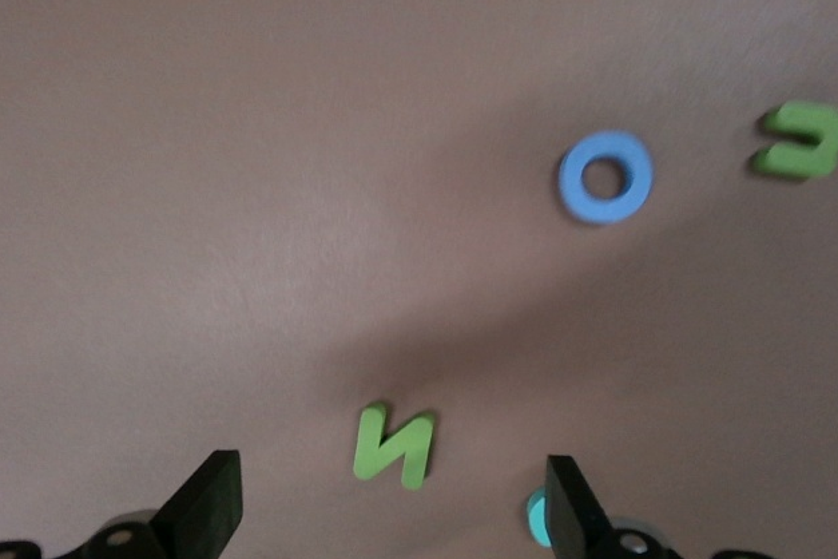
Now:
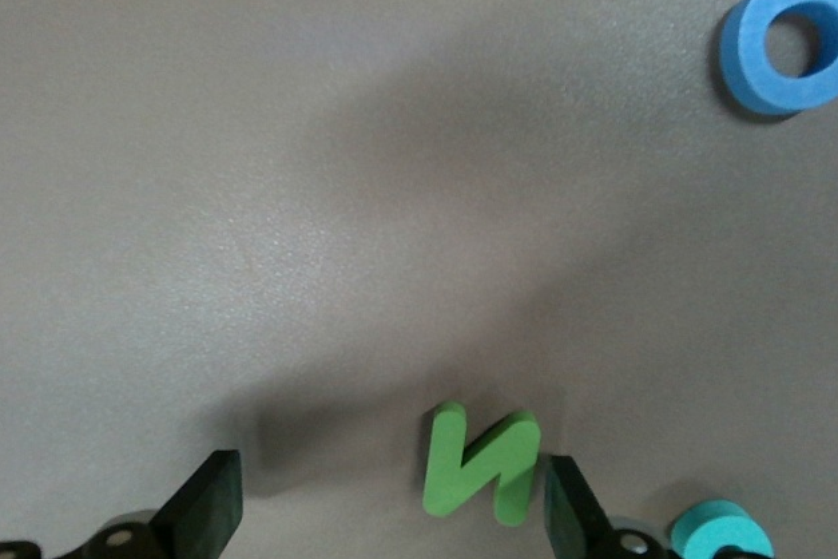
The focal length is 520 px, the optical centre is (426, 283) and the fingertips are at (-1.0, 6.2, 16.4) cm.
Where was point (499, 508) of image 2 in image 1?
[404, 477]
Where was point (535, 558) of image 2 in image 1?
[429, 514]
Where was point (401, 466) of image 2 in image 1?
[338, 444]
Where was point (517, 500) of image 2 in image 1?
[417, 473]
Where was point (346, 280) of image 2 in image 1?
[310, 317]
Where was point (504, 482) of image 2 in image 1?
[408, 459]
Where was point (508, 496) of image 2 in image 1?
[411, 469]
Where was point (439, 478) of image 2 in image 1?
[364, 453]
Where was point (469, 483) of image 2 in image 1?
[384, 458]
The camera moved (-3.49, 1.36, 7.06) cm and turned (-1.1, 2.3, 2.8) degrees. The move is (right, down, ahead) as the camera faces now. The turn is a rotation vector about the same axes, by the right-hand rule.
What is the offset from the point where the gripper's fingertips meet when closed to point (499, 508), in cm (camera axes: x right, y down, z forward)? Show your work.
In image 1: (404, 477)
Lens distortion: small
With the camera's turn undone = (404, 477) rotated by (1.1, -2.3, -2.8) degrees = (393, 467)
Parallax in x = 393 - 499 = -106 px
Pixels from centre = 393 - 426 = -33 px
Depth = (focal length * move right - pixels from centre * move ahead) / parallax = (520 * (-3.49) - (-33) * 7.06) / (-106) = (-1814.8 - (-232.98)) / (-106) = -1581.82 / (-106) = 14.9 cm
Right of the camera = (x - centre x) * depth / focal length = (499 - 426) * 14.9 / 520 = 2.1 cm
Down from the camera = (y - centre y) * depth / focal length = (508 - 283) * 14.9 / 520 = 6.4 cm
Offset = (right, down, depth) - fingertips = (2.1, 6.4, 14.9) - (-1.0, 6.2, 16.4) = (3.1, 0.2, -1.5) cm
Is that point where the fingertips would close? maybe
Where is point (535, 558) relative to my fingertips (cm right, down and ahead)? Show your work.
In image 1: (429, 514)
Lens distortion: small
With the camera's turn undone = (429, 514) rotated by (1.1, -2.3, -2.8) degrees = (419, 502)
Parallax in x = 419 - 535 = -116 px
Pixels from centre = 419 - 426 = -7 px
Depth = (focal length * move right - pixels from centre * move ahead) / parallax = (520 * (-3.49) - (-7) * 7.06) / (-116) = (-1814.8 - (-49.42)) / (-116) = -1765.38 / (-116) = 15.2 cm
Right of the camera = (x - centre x) * depth / focal length = (535 - 426) * 15.2 / 520 = 3.2 cm
Down from the camera = (y - centre y) * depth / focal length = (558 - 283) * 15.2 / 520 = 8.0 cm
Offset = (right, down, depth) - fingertips = (3.2, 8.0, 15.2) - (-1.0, 6.2, 16.4) = (4.2, 1.8, -1.2) cm
Is that point where the fingertips would close? no
